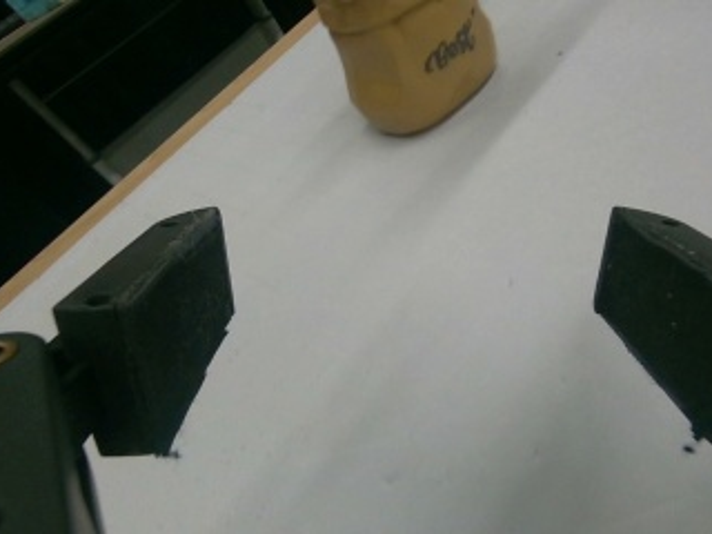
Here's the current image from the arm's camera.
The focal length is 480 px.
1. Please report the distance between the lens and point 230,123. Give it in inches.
Its depth is about 15 in.
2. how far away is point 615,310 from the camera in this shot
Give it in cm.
I'd estimate 10 cm.
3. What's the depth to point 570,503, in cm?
Approximately 12 cm.
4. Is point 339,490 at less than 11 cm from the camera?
Nope
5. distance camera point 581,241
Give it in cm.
That's 17 cm.
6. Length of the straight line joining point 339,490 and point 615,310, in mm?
About 102 mm.
